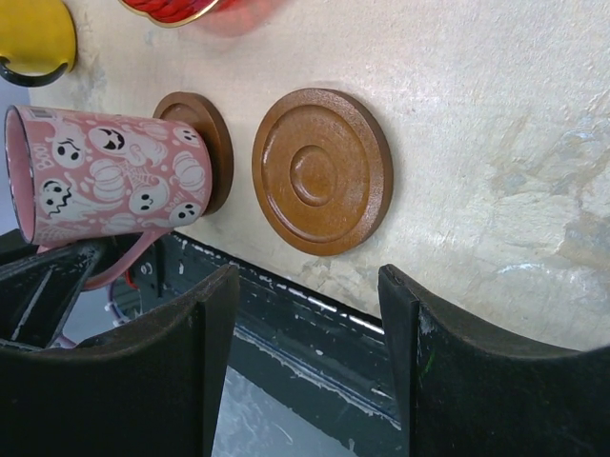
> Sharing only one half of the picture, right or left, which half would mostly leave out the yellow mug at (36, 28)? Answer in JSON.
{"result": "right"}
> Is the claim 'the pink mug at (91, 175) is nearer the camera than the yellow mug at (36, 28)' false? Answer in JSON.
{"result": "no"}
